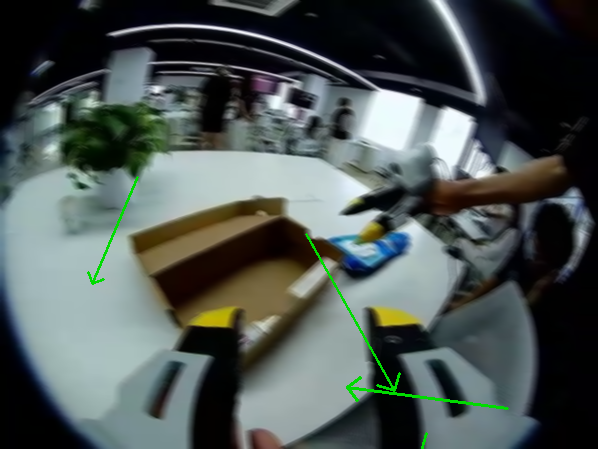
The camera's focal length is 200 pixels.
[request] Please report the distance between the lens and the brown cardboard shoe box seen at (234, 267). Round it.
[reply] Around 35 centimetres.
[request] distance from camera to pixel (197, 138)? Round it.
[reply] Around 248 centimetres.
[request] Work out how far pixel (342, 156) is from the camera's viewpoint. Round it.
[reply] Around 405 centimetres.
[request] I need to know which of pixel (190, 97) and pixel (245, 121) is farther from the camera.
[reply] Pixel (190, 97).
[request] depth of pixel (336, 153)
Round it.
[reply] Around 386 centimetres.
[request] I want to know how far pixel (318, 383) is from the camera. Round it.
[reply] Around 22 centimetres.
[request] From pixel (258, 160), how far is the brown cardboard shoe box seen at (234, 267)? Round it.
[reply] Around 77 centimetres.
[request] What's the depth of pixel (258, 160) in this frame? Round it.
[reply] Around 99 centimetres.
